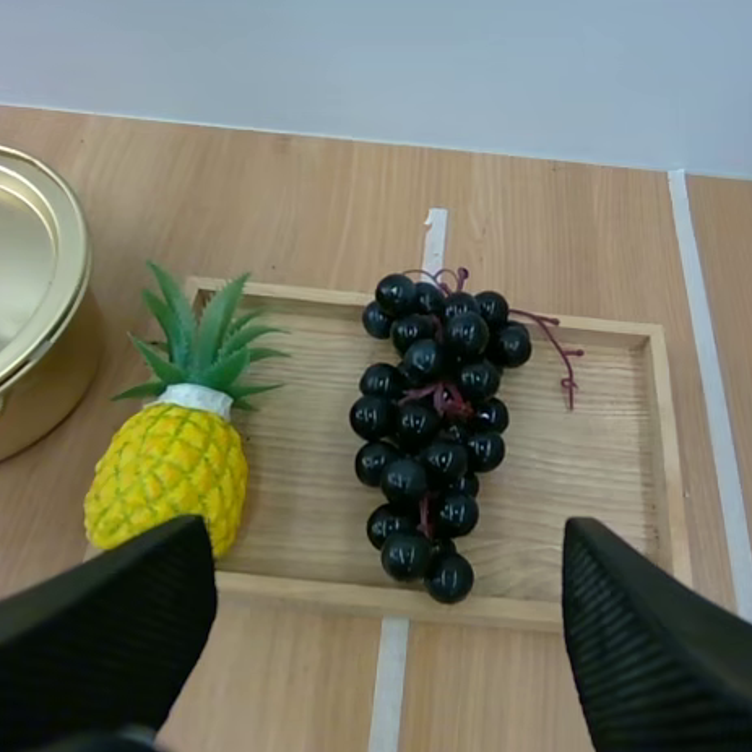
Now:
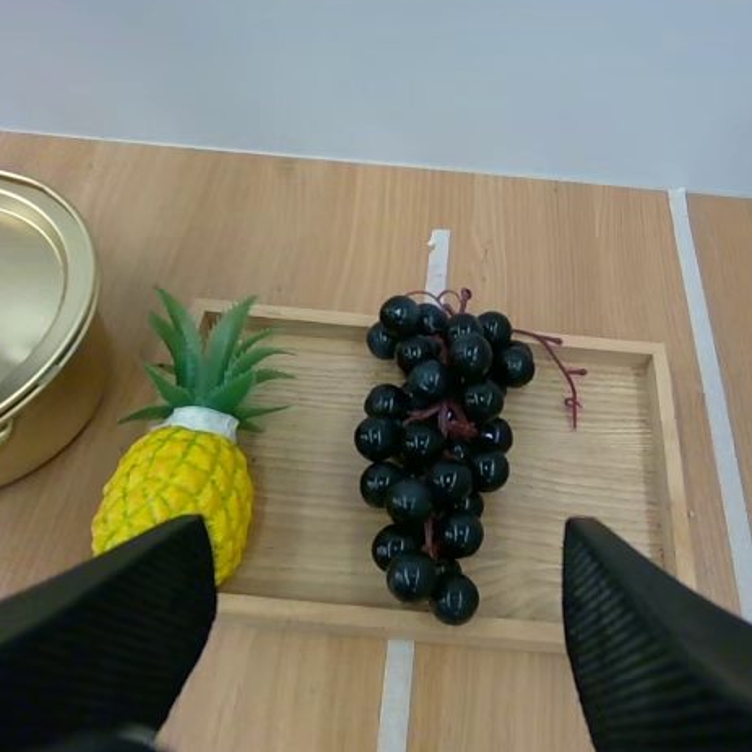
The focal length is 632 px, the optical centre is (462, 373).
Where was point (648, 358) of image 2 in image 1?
[646, 339]
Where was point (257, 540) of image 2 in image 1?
[251, 518]
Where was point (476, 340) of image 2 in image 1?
[473, 319]
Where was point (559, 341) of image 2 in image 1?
[556, 322]
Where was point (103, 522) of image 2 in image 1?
[95, 499]
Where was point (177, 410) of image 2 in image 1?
[171, 387]
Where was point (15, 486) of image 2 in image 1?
[7, 463]
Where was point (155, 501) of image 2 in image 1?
[147, 478]
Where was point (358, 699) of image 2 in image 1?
[352, 676]
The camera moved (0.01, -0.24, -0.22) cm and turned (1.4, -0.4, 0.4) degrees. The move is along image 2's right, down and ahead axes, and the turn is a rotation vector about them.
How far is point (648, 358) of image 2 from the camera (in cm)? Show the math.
In image 1: (646, 339)
Lens distortion: small
Corrected for the turn = (646, 339) rotated by (-1.4, 0.4, -0.4) degrees = (650, 353)
Parallax in y = 353 − 358 = -5 px, too small to triangulate
Depth ≈ 34.8 cm
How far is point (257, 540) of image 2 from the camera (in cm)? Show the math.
In image 1: (251, 518)
Lens distortion: small
Corrected for the turn = (251, 518) rotated by (-1.4, 0.4, -0.4) degrees = (256, 535)
Parallax in y = 535 − 540 = -5 px, too small to triangulate
Depth ≈ 29.4 cm
